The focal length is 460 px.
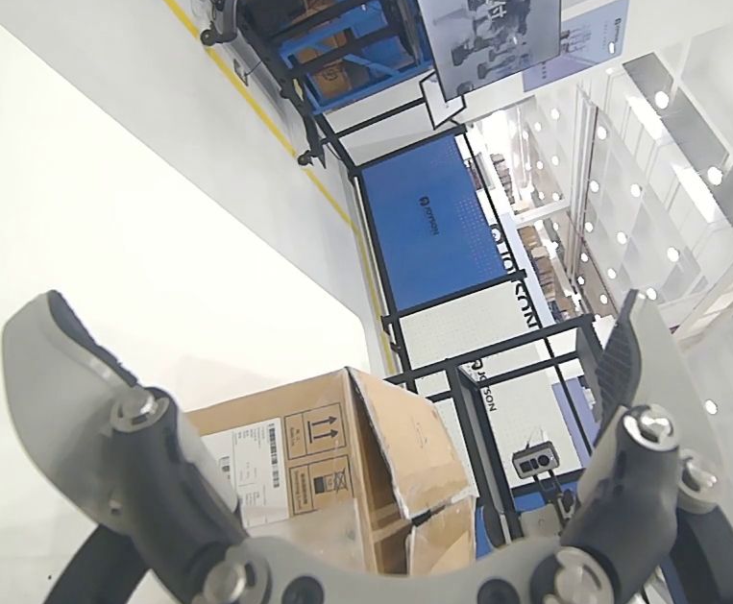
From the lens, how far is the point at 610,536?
66mm

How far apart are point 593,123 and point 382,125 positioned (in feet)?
7.977

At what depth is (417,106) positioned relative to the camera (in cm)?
376.3

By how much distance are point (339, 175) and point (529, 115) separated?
2405 millimetres

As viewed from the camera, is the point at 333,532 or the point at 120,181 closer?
the point at 333,532

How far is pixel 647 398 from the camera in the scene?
0.282 ft

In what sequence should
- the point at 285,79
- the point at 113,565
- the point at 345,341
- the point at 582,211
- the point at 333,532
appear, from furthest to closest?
the point at 582,211 → the point at 285,79 → the point at 345,341 → the point at 333,532 → the point at 113,565

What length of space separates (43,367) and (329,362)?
69.4 cm

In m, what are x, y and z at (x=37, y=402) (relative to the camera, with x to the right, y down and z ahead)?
(-0.058, 0.018, 0.084)

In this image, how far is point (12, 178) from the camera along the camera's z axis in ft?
1.046

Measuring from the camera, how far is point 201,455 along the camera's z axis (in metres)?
0.082

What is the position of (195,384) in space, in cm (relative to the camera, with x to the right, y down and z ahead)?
(-15.9, 7.7, 44.5)

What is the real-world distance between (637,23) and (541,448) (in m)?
4.097

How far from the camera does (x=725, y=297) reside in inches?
172.88

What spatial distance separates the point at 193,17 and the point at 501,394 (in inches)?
116.45

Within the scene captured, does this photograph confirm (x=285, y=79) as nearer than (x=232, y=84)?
No

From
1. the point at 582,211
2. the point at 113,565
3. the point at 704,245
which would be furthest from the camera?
the point at 582,211

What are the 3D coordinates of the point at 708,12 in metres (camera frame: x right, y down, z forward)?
(2.829, -2.404, 3.342)

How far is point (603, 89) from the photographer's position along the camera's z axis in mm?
4407

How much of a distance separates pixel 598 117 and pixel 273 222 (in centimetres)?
412.2

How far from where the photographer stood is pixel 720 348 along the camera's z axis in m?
4.989

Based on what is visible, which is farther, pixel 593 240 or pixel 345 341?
pixel 593 240

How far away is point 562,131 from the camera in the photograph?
477.8 centimetres
